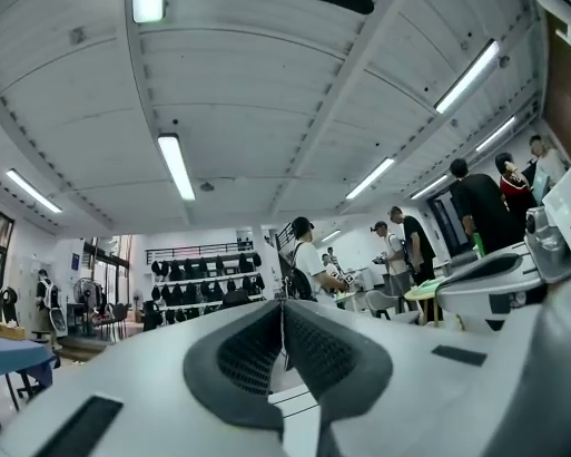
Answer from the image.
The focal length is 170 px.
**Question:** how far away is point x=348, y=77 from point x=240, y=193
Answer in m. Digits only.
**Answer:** 2.55

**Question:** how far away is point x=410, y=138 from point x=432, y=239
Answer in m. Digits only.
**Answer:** 3.80

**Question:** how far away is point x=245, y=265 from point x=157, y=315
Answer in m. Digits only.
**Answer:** 1.68

